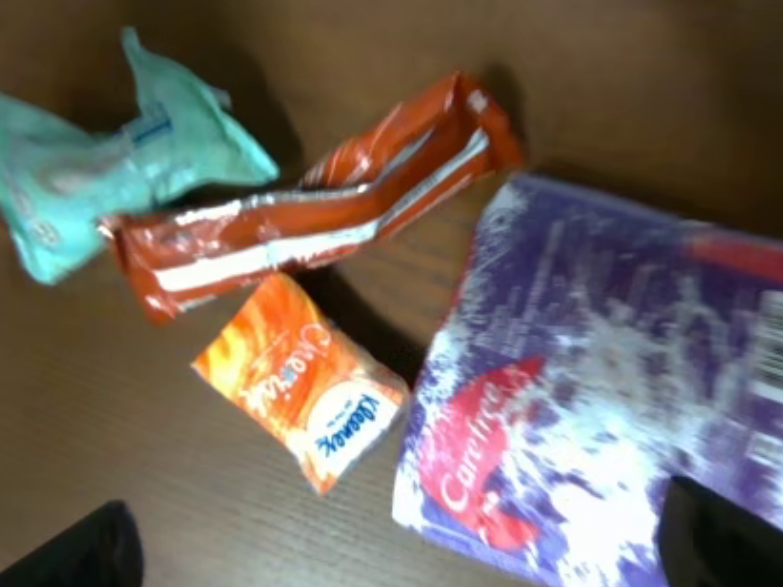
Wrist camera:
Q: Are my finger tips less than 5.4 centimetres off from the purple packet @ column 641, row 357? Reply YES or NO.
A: NO
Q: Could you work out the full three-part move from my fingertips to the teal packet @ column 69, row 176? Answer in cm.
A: left: 12.7 centimetres, up: 2.1 centimetres, forward: 17.6 centimetres
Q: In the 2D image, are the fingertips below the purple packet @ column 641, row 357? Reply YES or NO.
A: YES
